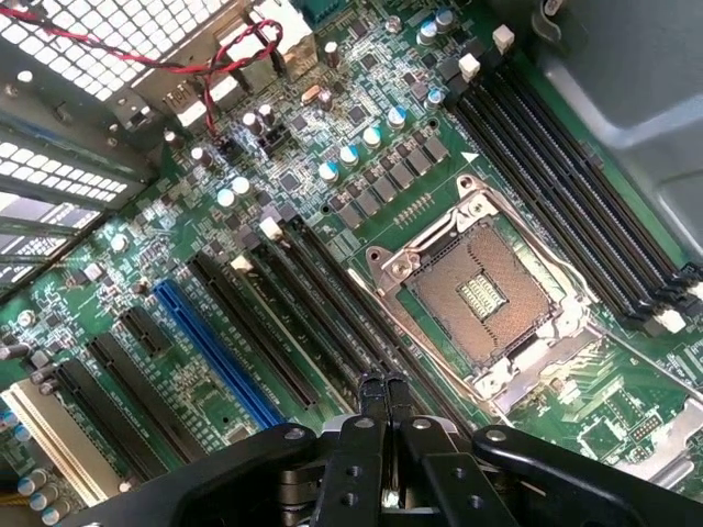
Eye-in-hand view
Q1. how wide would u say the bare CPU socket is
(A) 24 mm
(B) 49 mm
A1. B

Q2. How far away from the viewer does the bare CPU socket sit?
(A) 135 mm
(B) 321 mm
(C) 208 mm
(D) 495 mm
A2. C

